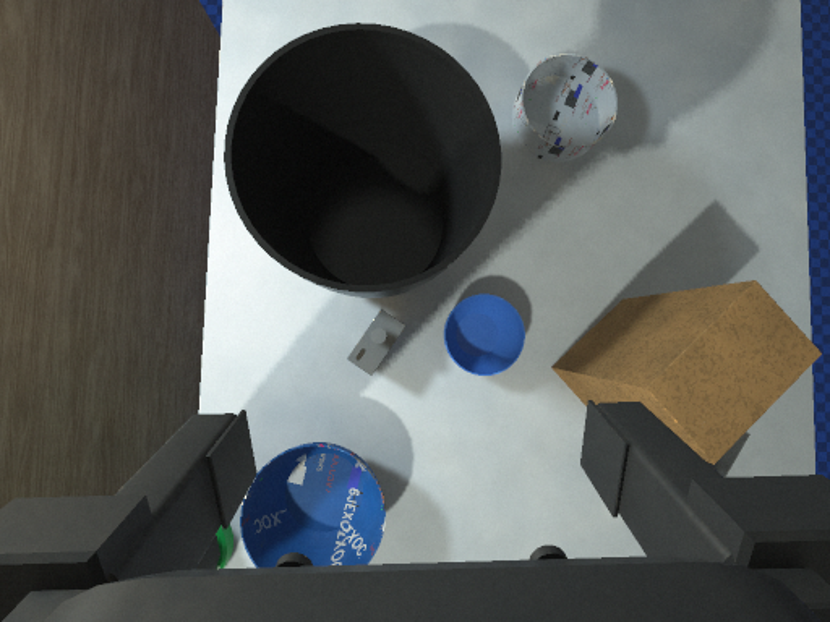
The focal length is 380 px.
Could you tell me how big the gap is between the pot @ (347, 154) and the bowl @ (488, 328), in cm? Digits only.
4

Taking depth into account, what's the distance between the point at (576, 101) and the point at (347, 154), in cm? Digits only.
28

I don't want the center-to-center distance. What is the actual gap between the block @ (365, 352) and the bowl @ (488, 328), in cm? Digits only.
4

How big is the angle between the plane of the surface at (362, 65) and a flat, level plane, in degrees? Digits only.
88

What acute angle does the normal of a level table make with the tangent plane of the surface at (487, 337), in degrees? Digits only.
90

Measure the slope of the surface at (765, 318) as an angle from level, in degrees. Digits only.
0

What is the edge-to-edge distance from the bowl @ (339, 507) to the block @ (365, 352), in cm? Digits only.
7

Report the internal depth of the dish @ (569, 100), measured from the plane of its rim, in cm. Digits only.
3

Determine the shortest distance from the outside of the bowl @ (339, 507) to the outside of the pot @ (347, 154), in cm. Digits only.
15

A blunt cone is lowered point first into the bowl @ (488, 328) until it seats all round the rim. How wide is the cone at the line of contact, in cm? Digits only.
8

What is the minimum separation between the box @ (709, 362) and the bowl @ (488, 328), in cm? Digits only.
5

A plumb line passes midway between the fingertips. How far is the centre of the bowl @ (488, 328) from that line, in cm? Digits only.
9

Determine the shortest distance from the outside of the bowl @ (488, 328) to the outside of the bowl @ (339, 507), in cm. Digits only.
13

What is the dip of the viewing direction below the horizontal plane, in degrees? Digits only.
85

